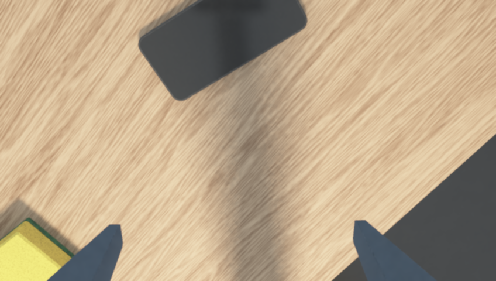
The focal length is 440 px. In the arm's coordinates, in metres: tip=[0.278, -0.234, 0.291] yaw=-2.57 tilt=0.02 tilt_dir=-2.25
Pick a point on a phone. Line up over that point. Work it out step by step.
Phone: pixel (216, 40)
Where the gripper would land: (231, 46)
Offset right in the picture: about -0.013 m
Offset up in the picture: about 0.005 m
Picture right, in the arm's axes = (cos(yaw), sin(yaw)) = (cos(-2.57), sin(-2.57)) = (-0.841, -0.541)
Picture up, in the arm's axes = (-sin(yaw), cos(yaw)) = (0.541, -0.841)
Move = offset right * picture right + offset up * picture up = -0.013 * (-0.841, -0.541) + 0.005 * (0.541, -0.841) = (0.014, 0.003) m
New position = tip + move = (0.278, -0.234) + (0.014, 0.003) = (0.292, -0.231) m
Length of the move = sqrt(0.014^2 + 0.003^2) = 0.014 m
Lined up before the move (within 0.02 m)? 0.014 < 0.02, so yes
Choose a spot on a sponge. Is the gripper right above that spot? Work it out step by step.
Sponge: pixel (31, 253)
Where the gripper would land: (231, 46)
Offset right in the picture: about -0.210 m
Offset up in the picture: about -0.208 m
Picture right, in the arm's axes = (cos(yaw), sin(yaw)) = (cos(-2.57), sin(-2.57)) = (-0.841, -0.541)
Picture up, in the arm's axes = (-sin(yaw), cos(yaw)) = (0.541, -0.841)
Move = offset right * picture right + offset up * picture up = -0.210 * (-0.841, -0.541) + (-0.208) * (0.541, -0.841) = (0.064, 0.289) m
New position = tip + move = (0.278, -0.234) + (0.064, 0.289) = (0.342, 0.055) m
Length of the move = sqrt(0.064^2 + 0.289^2) = 0.296 m
Lined up (within 0.02 m)? 0.296 >= 0.02, so no
